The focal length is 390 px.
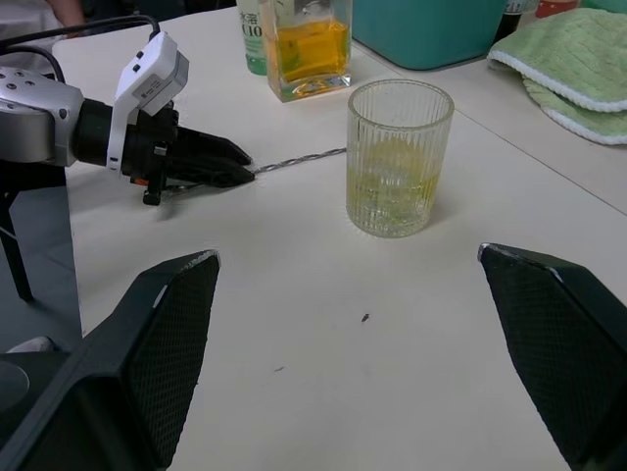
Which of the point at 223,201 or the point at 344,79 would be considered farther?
the point at 344,79

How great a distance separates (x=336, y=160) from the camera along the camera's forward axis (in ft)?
1.180

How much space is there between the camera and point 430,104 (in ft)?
0.880

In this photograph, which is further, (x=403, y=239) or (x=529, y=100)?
(x=529, y=100)

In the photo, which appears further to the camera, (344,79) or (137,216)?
(344,79)

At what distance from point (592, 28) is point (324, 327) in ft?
1.386

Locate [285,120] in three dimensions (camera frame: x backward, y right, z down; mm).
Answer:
(-413, -29, -120)

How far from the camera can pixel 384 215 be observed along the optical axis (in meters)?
0.277

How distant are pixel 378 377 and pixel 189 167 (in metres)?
0.212

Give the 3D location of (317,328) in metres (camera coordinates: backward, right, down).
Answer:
(-0.239, 0.003, 0.059)

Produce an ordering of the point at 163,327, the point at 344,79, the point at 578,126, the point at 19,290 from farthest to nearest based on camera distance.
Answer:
1. the point at 19,290
2. the point at 344,79
3. the point at 578,126
4. the point at 163,327

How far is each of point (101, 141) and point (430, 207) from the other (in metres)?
0.249

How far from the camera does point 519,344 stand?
86mm

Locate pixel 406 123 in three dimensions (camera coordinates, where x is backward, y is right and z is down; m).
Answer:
(-0.288, 0.070, -0.082)

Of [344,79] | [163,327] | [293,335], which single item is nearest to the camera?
[163,327]

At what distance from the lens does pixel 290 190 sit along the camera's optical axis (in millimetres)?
332

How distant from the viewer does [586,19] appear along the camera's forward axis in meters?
0.404

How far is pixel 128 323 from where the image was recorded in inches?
2.44

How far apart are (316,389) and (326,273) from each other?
8.2 cm

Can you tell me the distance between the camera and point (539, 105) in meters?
0.418

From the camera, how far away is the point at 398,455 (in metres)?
0.188

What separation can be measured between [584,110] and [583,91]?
19 mm

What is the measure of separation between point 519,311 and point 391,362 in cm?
14.8
